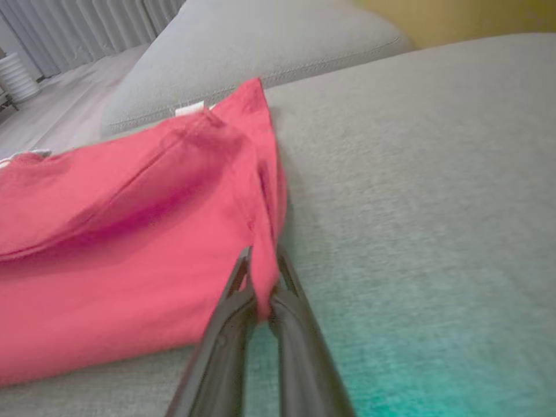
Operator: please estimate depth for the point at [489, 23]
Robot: 15.3 inches.
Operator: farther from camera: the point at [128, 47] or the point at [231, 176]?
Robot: The point at [128, 47].
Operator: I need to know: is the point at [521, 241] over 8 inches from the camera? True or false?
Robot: False.
